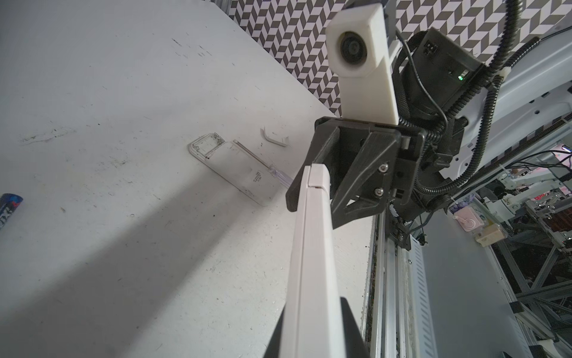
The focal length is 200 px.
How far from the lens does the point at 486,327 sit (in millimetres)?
448

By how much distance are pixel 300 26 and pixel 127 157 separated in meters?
0.642

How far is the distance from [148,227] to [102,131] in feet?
0.426

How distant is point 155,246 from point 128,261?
22 millimetres

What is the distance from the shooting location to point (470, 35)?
0.533 m

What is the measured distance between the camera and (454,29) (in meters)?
0.537

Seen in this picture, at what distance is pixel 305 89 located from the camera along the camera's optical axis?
2.174 feet

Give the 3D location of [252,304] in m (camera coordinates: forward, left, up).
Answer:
(0.220, 0.062, -0.112)

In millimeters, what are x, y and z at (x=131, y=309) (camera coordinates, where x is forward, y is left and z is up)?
(168, 149, -89)

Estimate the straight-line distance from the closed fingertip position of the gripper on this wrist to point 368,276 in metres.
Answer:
0.283

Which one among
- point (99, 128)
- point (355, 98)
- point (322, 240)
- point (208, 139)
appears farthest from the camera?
point (208, 139)

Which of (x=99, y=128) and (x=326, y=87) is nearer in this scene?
(x=99, y=128)

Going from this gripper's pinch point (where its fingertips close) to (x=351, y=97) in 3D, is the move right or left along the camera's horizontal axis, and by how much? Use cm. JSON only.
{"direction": "right", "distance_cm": 3.7}

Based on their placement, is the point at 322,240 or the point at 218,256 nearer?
the point at 322,240

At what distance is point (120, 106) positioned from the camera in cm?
26.6

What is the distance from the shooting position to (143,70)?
0.322 metres

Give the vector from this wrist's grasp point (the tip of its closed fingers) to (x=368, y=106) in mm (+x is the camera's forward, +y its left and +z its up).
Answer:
(73, -51, 121)

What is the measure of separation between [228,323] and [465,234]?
2.653 feet

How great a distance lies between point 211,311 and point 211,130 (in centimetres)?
25.7

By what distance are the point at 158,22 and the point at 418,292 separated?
28.76 inches

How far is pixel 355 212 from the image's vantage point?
0.148 meters

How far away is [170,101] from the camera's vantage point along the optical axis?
31.8 centimetres

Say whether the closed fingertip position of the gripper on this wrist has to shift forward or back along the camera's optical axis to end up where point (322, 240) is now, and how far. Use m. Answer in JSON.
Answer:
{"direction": "back", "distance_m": 0.018}

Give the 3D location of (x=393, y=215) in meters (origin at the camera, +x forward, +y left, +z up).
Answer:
(0.490, -0.207, -0.043)

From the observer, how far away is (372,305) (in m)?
0.316

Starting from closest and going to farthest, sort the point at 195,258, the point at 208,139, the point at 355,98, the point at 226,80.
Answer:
1. the point at 355,98
2. the point at 195,258
3. the point at 208,139
4. the point at 226,80

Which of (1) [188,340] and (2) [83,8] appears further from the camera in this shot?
(2) [83,8]
